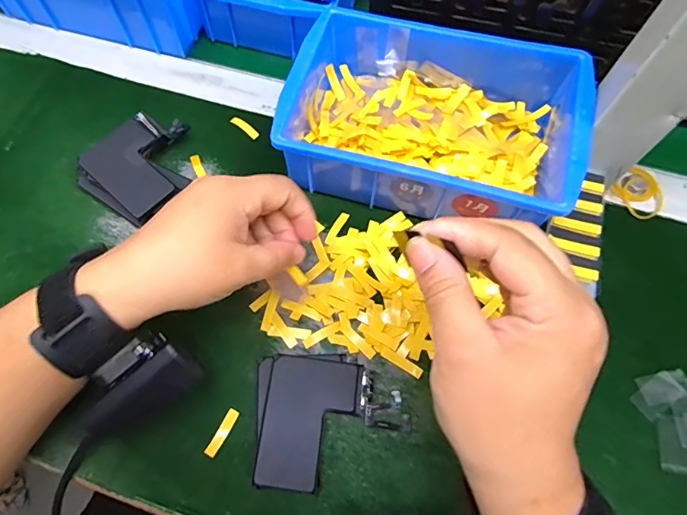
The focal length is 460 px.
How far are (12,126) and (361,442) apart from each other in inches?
14.93

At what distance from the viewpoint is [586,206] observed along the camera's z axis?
317 millimetres

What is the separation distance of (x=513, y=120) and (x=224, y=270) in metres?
0.26

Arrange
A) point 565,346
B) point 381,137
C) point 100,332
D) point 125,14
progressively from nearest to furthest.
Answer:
1. point 565,346
2. point 100,332
3. point 381,137
4. point 125,14

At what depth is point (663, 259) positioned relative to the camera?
0.37m

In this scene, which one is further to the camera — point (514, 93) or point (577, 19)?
point (514, 93)

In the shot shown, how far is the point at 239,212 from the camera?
0.796ft

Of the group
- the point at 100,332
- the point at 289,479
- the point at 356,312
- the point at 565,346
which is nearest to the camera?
the point at 565,346

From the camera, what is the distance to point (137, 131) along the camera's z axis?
347 millimetres

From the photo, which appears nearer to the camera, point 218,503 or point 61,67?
point 218,503

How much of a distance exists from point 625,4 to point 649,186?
130 mm

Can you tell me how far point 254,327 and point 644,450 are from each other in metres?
0.25

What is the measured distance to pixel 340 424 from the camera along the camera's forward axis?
285mm

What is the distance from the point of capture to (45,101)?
1.260 ft

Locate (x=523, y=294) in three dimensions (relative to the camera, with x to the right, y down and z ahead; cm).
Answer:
(6.8, 1.4, 17.9)

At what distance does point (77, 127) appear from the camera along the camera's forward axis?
0.37 m

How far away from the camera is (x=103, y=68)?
1.321ft

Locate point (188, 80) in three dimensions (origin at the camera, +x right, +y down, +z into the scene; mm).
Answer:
(-139, -158, 401)

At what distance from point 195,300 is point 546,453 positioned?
176 millimetres

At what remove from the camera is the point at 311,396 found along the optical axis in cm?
28.2

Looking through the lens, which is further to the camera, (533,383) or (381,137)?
(381,137)

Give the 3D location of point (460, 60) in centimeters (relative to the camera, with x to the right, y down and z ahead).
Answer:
(8.9, -15.2, 35.8)

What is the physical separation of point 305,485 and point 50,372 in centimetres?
15.2
